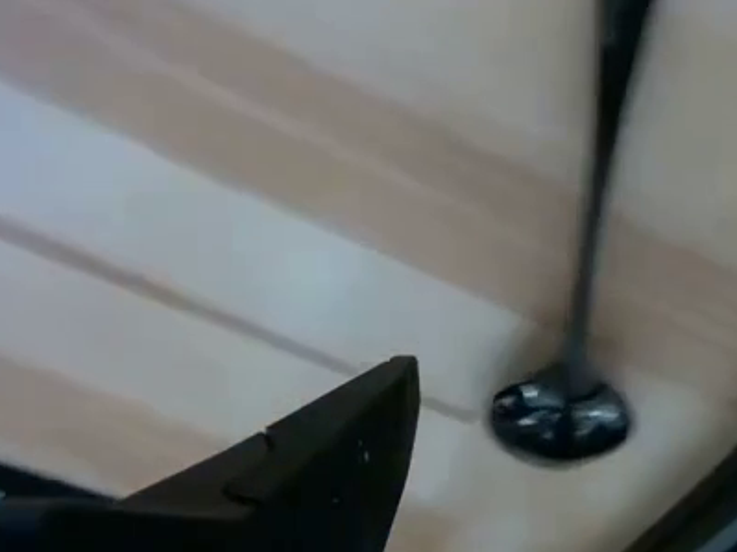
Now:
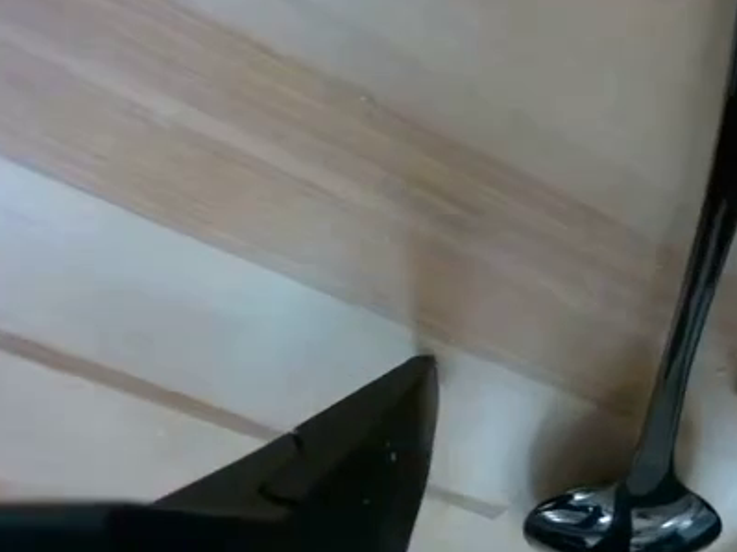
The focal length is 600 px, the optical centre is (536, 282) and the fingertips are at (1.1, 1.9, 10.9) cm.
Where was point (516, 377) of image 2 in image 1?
[473, 299]
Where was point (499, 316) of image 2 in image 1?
[456, 249]
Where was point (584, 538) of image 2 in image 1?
[535, 430]
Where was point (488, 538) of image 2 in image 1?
[465, 438]
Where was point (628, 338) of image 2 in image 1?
[553, 268]
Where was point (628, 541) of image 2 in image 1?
[573, 435]
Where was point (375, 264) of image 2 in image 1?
[358, 205]
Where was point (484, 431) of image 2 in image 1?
[455, 348]
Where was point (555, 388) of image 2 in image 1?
[502, 307]
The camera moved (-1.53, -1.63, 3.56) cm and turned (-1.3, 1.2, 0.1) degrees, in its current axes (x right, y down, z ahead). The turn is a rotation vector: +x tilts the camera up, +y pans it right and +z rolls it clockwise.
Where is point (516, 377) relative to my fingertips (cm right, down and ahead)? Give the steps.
Match in image 1: (473, 299)
Lens distortion: small
Without the rotation = (473, 299) rotated by (1.3, -1.2, -0.1) degrees = (460, 286)
Parallax in y = 286 - 377 = -91 px
Pixels from centre = 286 - 282 = 4 px
Depth = (focal length * move down - pixels from centre * move ahead) / parallax = (600 * (-1.63) - 4 * 3.56) / (-91) = (-978 - 14.24) / (-91) = -992.24 / (-91) = 10.9 cm
Right of the camera = (x - centre x) * depth / focal length = (516 - 536) * 10.9 / 600 = -0.4 cm
Down from the camera = (y - centre y) * depth / focal length = (377 - 282) * 10.9 / 600 = 1.7 cm
Offset = (right, down, depth) - fingertips = (-0.4, 1.7, 10.9) - (1.1, 1.9, 10.9) = (-1.5, -0.2, 0.0) cm
Between the fingers? yes
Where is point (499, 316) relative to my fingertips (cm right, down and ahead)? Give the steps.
Match in image 1: (456, 249)
Lens distortion: small
Without the rotation = (456, 249) rotated by (1.3, -1.2, -0.1) degrees = (443, 235)
Parallax in y = 235 - 316 = -81 px
Pixels from centre = 235 - 282 = -47 px
Depth = (focal length * move down - pixels from centre * move ahead) / parallax = (600 * (-1.63) - (-47) * 3.56) / (-81) = (-978 - (-167.32)) / (-81) = -810.68 / (-81) = 10.0 cm
Right of the camera = (x - centre x) * depth / focal length = (499 - 536) * 10.0 / 600 = -0.6 cm
Down from the camera = (y - centre y) * depth / focal length = (316 - 282) * 10.0 / 600 = 0.6 cm
Offset = (right, down, depth) - fingertips = (-0.6, 0.6, 10.0) - (1.1, 1.9, 10.9) = (-1.7, -1.3, -0.9) cm
Between the fingers? maybe
